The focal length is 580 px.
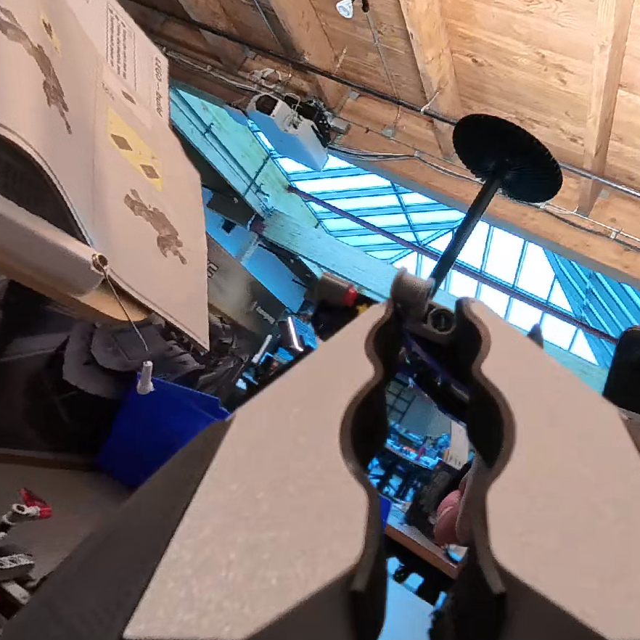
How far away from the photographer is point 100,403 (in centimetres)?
63.1

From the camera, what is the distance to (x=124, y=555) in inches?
2.99

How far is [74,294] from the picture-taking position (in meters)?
0.378

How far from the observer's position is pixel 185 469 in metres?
0.089

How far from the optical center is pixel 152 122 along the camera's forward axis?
528 mm

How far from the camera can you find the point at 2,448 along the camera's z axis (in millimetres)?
556

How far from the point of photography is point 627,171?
4037mm

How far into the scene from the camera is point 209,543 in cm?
7.6
